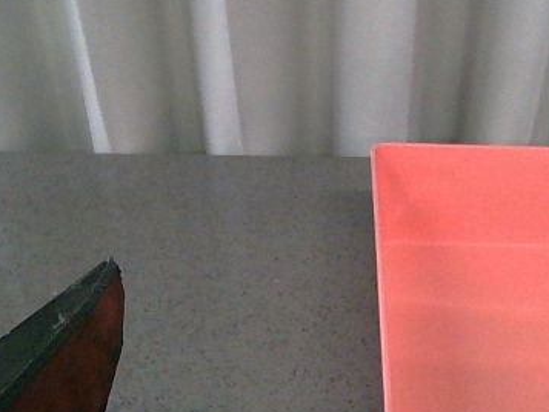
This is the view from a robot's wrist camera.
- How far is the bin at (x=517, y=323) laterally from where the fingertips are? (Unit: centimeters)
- Right by 15.2 centimeters.
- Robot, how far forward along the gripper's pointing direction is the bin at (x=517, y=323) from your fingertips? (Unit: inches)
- 10.9 inches.
